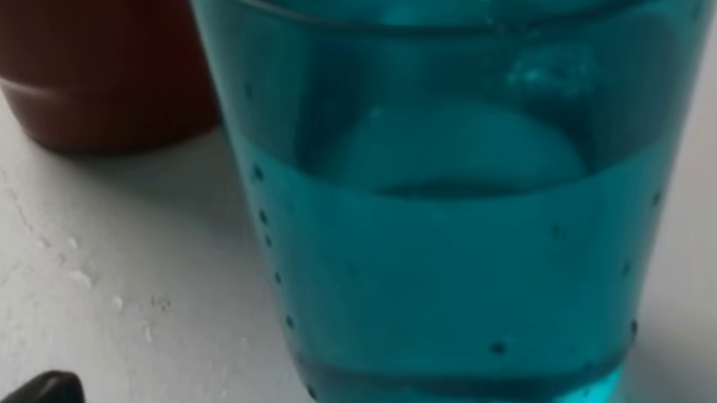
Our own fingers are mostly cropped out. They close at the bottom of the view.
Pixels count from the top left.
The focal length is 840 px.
gripper line-up move for the red cup at (74, 0) ... 0.070 m to the left and 0.038 m up
the red cup at (74, 0) offset from the fingertips along pointing direction ... 0.095 m
